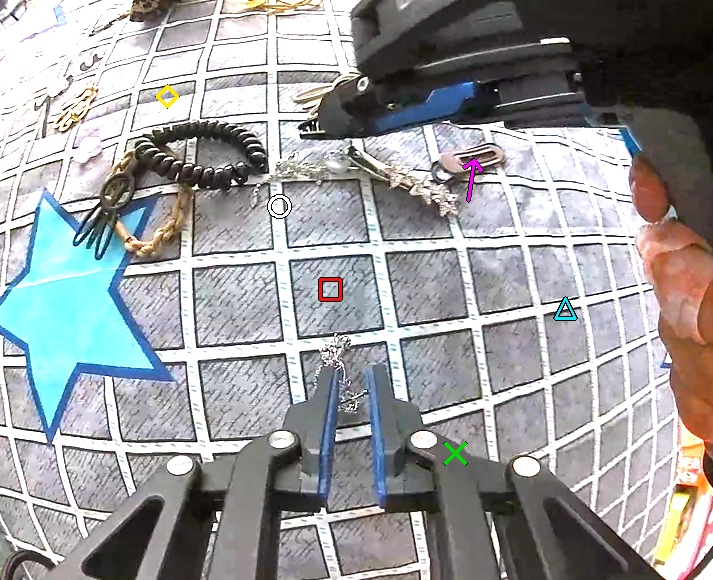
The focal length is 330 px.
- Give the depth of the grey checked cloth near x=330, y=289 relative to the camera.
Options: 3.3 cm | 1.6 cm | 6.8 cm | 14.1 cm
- 14.1 cm
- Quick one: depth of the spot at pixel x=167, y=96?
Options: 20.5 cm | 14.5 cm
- 14.5 cm
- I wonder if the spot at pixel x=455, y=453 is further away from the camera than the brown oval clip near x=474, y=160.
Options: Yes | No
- No
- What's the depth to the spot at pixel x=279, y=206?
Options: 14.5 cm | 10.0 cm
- 14.5 cm
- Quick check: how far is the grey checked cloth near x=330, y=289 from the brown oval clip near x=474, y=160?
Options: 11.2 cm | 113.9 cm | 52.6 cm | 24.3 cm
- 11.2 cm
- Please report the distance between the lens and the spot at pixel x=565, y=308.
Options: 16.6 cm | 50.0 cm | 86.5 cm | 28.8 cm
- 16.6 cm
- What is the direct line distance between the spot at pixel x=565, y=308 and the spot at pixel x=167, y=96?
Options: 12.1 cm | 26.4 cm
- 26.4 cm
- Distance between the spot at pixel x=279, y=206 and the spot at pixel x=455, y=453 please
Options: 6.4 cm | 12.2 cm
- 12.2 cm
